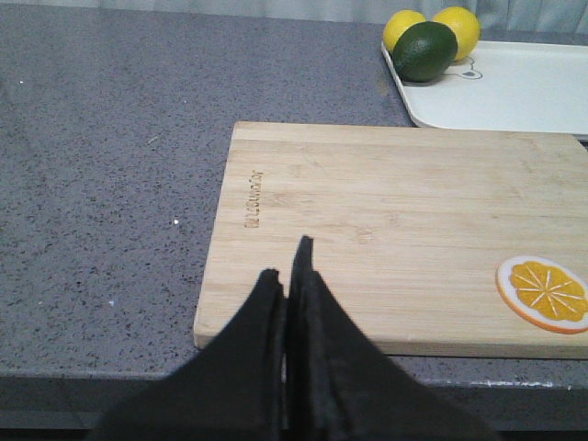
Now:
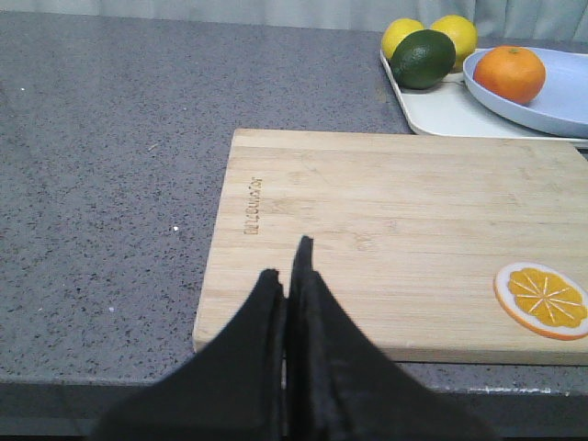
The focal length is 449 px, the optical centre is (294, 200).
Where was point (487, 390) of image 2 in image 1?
[489, 383]
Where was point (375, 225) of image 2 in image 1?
[376, 218]
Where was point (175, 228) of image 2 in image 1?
[176, 221]
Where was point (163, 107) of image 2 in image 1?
[162, 100]
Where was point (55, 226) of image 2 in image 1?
[55, 219]
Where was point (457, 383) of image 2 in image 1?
[458, 377]
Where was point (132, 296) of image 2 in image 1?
[132, 289]
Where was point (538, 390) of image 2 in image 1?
[540, 383]
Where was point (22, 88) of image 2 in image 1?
[21, 81]
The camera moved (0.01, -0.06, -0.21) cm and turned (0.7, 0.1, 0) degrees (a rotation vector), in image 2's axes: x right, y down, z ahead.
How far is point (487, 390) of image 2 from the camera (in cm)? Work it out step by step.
Match in image 1: (489, 383)
Lens distortion: small
Without the rotation = (489, 383) rotated by (-0.7, -0.1, 0) degrees = (489, 389)
Disparity in x = 489 − 487 = 2 px, too small to triangulate
Depth by eye ≈ 24.9 cm
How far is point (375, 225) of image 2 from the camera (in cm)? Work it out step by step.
Match in image 1: (376, 218)
Lens distortion: small
Without the rotation = (376, 218) rotated by (-0.7, -0.1, 0) degrees = (375, 223)
Disparity in y = 223 − 225 = -2 px, too small to triangulate
Depth by eye ≈ 33.0 cm
